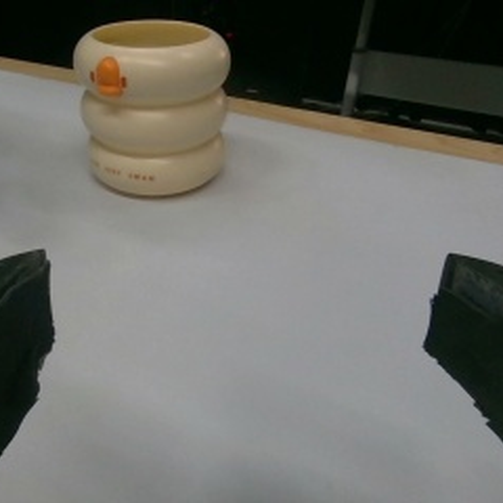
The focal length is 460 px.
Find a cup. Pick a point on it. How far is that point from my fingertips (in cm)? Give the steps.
Where the fingertips would meet: pixel (230, 277), depth ≈ 11.2 cm
Cup: pixel (156, 107), depth ≈ 28.1 cm
Forward = object depth - fingertip depth = 28.1 - 11.2 = 16.9 cm
Right of the fingertips ≈ -3.2 cm
Down from the fingertips ≈ -9.5 cm
Straight-line distance = sqrt(forward^2 + right^2 + down^2) = sqrt(16.9^2 + (-3.2)^2 + (-9.5)^2) = 19.6 cm
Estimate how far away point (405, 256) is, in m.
0.270
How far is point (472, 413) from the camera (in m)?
0.186
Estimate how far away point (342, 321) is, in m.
0.228
